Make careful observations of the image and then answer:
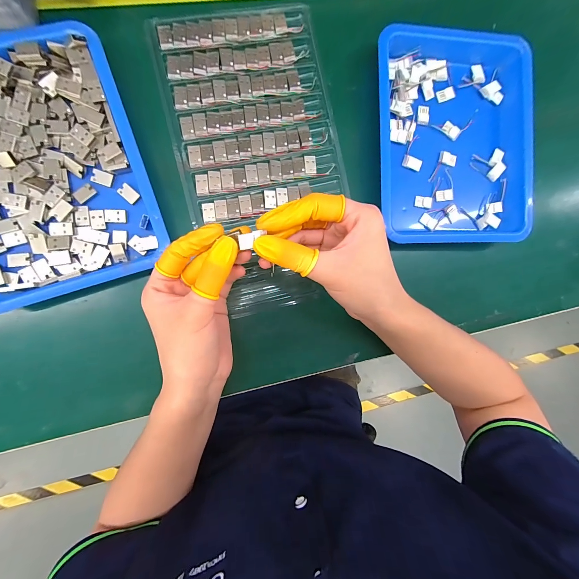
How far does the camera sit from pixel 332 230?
20.9 cm

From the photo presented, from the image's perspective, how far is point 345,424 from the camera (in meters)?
0.351

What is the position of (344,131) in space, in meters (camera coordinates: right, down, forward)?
(0.059, -0.168, 0.285)

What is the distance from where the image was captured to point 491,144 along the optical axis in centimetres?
30.6

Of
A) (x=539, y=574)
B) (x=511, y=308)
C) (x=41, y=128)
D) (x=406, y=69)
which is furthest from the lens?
(x=511, y=308)

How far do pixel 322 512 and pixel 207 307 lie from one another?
0.184m

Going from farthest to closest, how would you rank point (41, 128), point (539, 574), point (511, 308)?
point (511, 308), point (41, 128), point (539, 574)

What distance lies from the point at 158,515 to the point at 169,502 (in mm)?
13

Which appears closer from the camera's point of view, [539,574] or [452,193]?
[539,574]

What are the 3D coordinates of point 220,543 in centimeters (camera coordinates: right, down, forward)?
(-5.1, 18.9, 19.9)

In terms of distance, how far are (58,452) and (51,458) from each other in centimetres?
2.5

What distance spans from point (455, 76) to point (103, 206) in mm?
393

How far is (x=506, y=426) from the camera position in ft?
0.801

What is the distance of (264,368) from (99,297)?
17.8 centimetres

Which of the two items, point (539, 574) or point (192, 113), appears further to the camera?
point (192, 113)

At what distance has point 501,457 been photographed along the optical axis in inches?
8.78

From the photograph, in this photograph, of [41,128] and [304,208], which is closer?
[304,208]

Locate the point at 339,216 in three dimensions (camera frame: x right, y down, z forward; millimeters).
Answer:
(35, -51, 188)

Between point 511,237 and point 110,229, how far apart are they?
415mm

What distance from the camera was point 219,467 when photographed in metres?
0.285

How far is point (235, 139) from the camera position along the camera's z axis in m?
0.266

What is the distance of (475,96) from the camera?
0.984 ft

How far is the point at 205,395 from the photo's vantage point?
20.4cm
